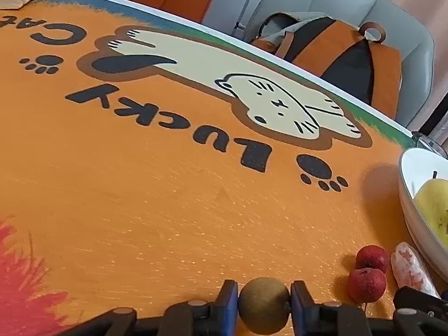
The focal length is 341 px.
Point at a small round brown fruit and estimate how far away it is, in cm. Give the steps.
Pixel: (264, 305)
Endpoints: (264, 277), (264, 335)
Size in the image = 335 − 277 = 58 px
True size ≈ 2.5 cm
Distance from the camera = focal length × true size / size in the image = 341 × 2.5 / 58 = 14.7 cm
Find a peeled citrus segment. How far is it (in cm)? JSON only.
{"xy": [410, 269], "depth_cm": 23.9}
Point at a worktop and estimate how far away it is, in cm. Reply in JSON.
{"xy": [109, 186], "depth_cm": 20.0}
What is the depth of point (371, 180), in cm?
34.1
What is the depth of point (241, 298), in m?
0.14
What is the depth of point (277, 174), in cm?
28.1
